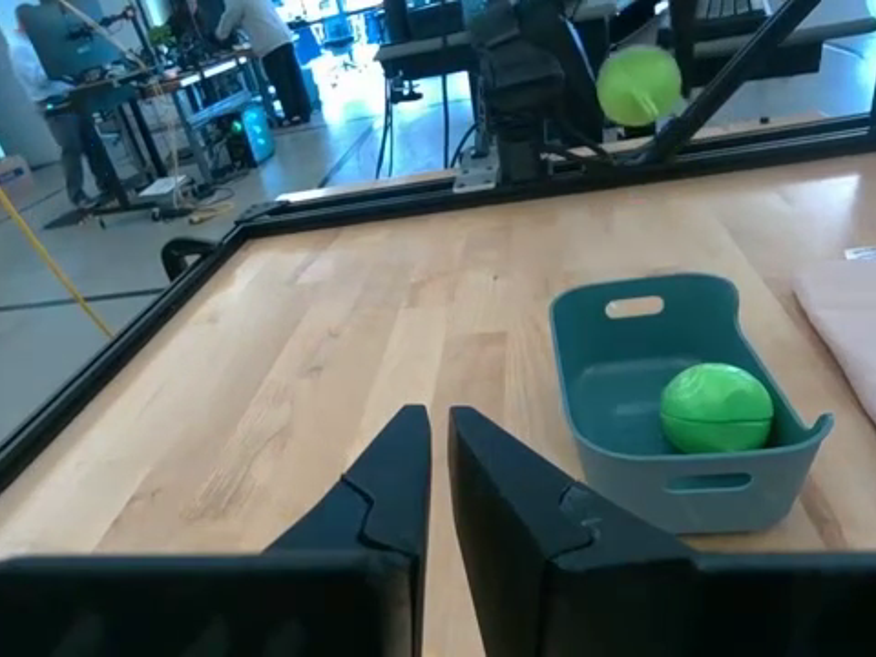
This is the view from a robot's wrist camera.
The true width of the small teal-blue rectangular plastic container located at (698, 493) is 10.8 centimetres.
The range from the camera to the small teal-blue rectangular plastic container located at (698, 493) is 25.2 centimetres.
